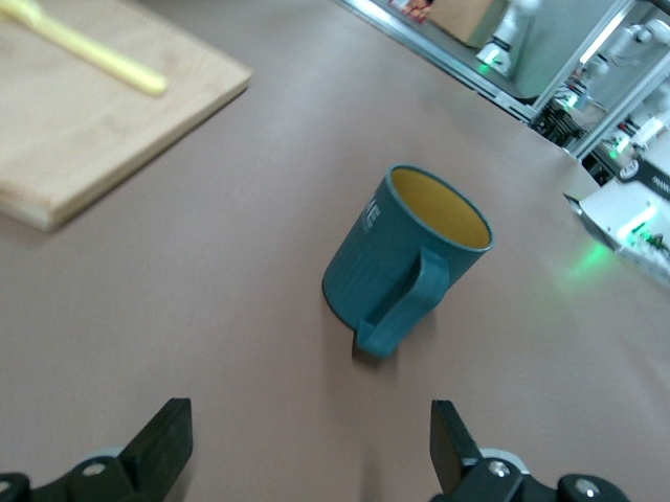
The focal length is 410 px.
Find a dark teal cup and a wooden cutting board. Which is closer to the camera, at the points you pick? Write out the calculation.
Dark teal cup: pixel (420, 234), depth ~ 22.5 cm
Wooden cutting board: pixel (77, 130), depth ~ 25.9 cm
Depths: 22.5 < 25.9
Closer: dark teal cup
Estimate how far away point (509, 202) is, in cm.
65.4
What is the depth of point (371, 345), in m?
0.24
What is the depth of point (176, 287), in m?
0.23
